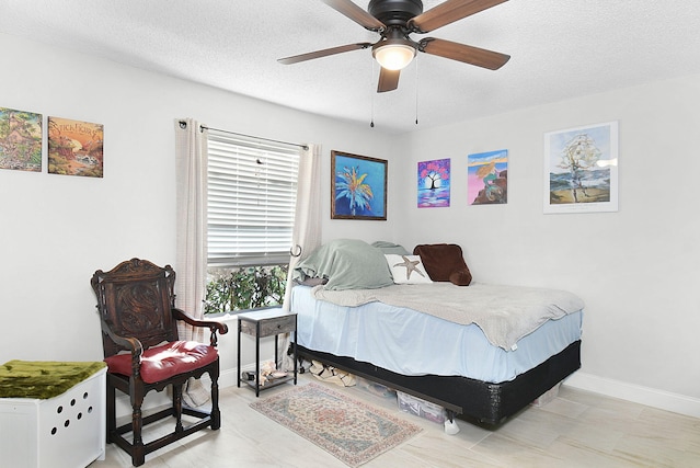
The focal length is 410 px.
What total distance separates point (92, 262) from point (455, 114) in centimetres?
342

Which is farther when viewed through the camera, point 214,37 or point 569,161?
point 569,161

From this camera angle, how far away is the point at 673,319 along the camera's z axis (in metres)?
3.10

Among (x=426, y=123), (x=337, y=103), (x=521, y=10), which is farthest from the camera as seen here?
(x=426, y=123)

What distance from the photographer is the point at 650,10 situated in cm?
213

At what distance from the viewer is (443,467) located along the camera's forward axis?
2321 millimetres

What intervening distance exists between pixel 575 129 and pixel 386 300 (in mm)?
2259

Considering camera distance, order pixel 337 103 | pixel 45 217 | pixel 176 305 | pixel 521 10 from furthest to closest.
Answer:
pixel 337 103 > pixel 176 305 > pixel 45 217 > pixel 521 10

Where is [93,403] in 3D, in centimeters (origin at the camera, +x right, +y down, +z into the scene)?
(-144, 95, 230)

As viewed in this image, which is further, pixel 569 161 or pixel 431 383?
pixel 569 161

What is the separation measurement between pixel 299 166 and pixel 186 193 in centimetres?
119

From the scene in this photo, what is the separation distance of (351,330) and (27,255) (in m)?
2.26

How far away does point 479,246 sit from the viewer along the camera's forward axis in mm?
4256

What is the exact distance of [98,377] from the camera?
232 centimetres

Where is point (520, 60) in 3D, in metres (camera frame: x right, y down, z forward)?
(1.16, -1.18, 2.78)

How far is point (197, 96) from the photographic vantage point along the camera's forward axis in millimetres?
3328

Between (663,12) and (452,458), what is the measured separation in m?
2.72

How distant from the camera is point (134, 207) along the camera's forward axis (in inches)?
118

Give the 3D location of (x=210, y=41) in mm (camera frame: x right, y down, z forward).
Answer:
(-864, -1198, 2537)

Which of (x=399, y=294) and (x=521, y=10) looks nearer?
(x=521, y=10)

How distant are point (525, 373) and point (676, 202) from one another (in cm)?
182

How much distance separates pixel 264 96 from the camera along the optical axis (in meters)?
3.61

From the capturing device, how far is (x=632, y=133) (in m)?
3.29
